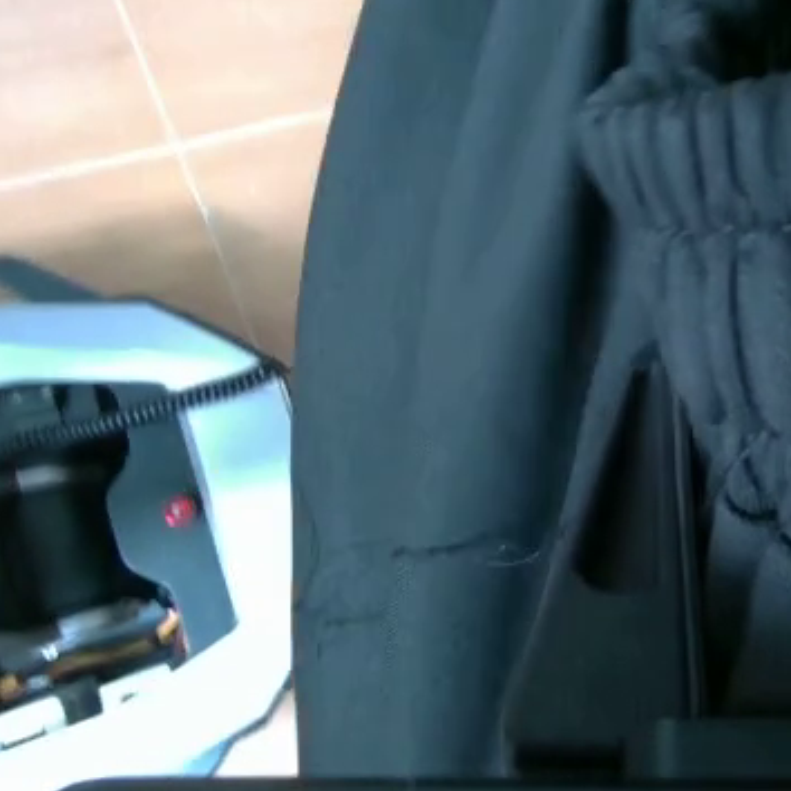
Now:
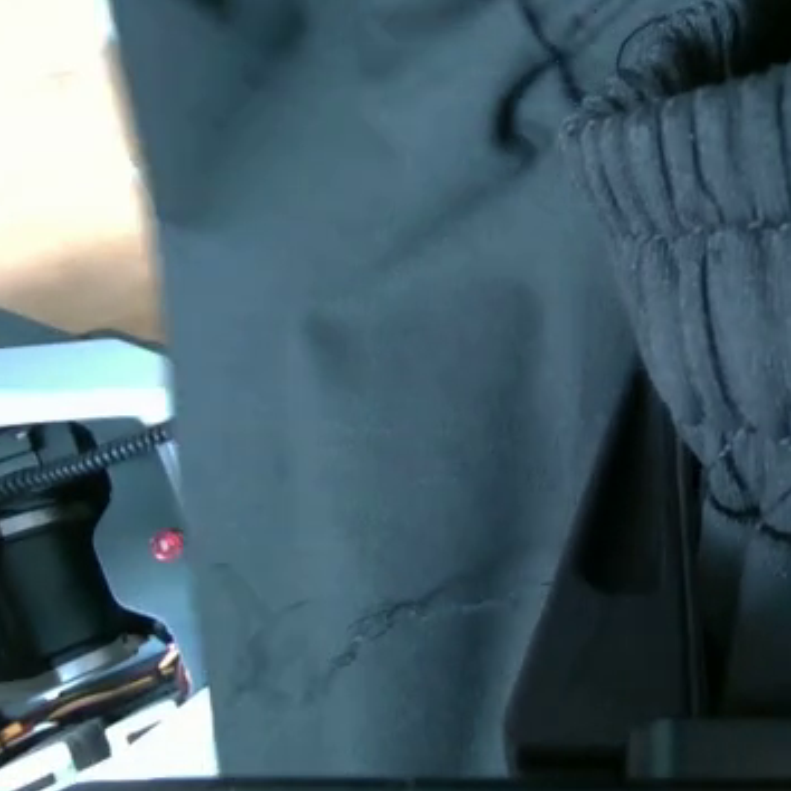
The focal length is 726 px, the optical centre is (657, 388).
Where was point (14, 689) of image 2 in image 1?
[15, 639]
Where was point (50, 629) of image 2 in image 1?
[56, 584]
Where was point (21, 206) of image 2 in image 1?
[65, 171]
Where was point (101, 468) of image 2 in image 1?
[121, 429]
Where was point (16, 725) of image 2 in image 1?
[11, 678]
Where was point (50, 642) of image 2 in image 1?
[55, 597]
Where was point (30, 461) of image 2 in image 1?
[52, 418]
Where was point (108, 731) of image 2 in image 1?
[101, 690]
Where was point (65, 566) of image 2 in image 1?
[77, 525]
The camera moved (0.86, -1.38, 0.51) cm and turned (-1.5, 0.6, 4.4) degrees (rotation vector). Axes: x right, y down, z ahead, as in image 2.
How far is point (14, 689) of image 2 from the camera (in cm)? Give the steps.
In image 1: (15, 639)
Lens distortion: too large to triangulate
Depth by eye ≈ 66.3 cm
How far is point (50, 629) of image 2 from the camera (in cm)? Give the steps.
In image 1: (56, 584)
Lens distortion: too large to triangulate
Depth by eye ≈ 69.5 cm
